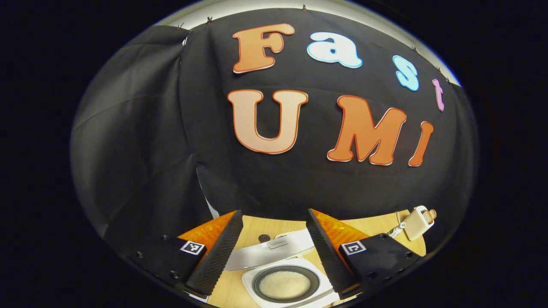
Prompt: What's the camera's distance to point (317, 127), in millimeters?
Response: 521

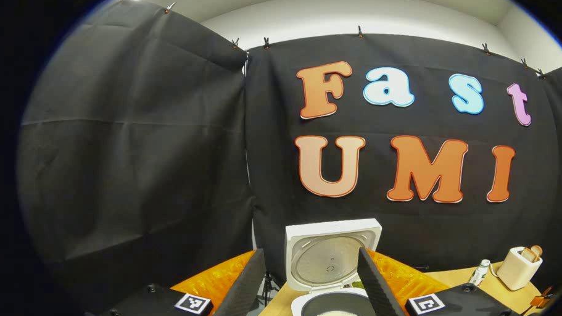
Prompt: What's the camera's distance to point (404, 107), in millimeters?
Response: 720

